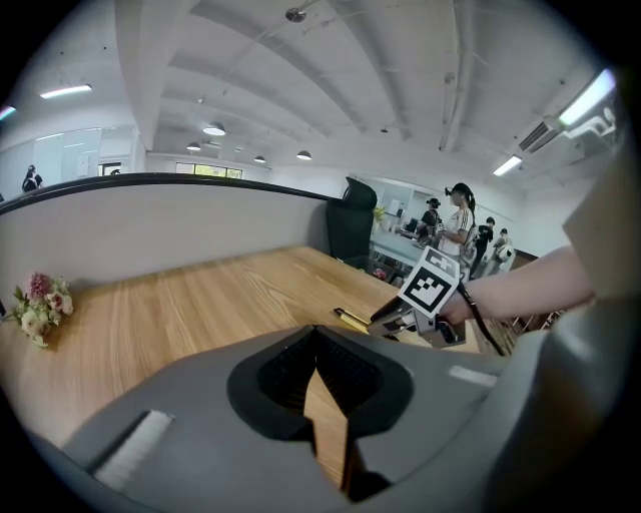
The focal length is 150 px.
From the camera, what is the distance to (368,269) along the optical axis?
1.017 metres

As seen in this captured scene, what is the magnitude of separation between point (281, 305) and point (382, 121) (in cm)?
532.7

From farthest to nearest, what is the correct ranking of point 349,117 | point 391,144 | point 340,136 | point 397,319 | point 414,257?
point 340,136 > point 391,144 > point 349,117 > point 414,257 > point 397,319

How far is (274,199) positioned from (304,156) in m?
4.907

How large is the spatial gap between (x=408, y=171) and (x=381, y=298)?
5.194 meters

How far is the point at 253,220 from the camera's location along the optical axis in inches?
21.19

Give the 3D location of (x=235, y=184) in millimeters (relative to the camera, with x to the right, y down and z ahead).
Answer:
(-268, -229, 434)

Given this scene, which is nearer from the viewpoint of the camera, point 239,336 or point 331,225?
point 239,336

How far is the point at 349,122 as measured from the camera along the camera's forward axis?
3860mm

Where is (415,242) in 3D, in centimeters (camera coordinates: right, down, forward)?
(116.9, -14.0, 162.6)

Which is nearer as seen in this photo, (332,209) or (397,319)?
(397,319)

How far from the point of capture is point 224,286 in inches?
14.21

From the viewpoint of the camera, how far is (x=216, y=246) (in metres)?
0.456

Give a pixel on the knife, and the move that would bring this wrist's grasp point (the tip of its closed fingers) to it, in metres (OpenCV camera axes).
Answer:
(350, 319), offset (0.068, 0.099, 0.226)

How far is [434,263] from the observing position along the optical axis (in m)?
0.202

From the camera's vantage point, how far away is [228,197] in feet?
1.419

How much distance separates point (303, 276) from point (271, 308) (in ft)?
0.613

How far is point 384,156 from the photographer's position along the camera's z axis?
13.904 feet
